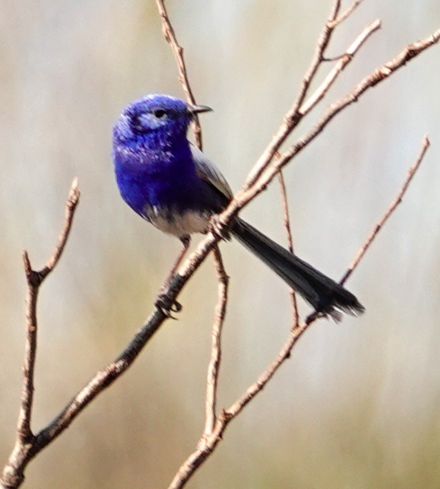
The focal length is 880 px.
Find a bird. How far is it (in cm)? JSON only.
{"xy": [200, 195], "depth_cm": 36.7}
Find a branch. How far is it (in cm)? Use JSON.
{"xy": [324, 120], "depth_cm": 26.7}
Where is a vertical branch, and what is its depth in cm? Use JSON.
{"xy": [32, 317], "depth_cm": 27.2}
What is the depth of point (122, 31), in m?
0.460
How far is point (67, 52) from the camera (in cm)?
45.6
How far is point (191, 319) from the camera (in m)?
0.484
